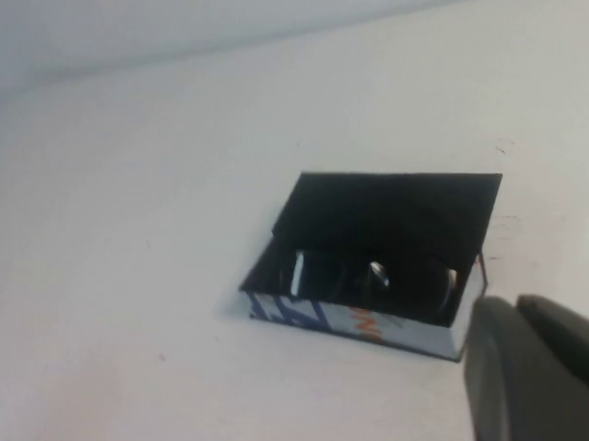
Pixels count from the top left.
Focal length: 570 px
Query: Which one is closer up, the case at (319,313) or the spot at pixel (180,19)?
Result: the case at (319,313)
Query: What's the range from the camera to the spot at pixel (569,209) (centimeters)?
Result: 42.9cm
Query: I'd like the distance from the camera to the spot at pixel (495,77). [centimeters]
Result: 58.4cm
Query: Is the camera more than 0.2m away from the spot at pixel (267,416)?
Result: yes
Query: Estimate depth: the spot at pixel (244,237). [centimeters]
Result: 54.1cm
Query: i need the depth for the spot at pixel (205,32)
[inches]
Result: 35.0in
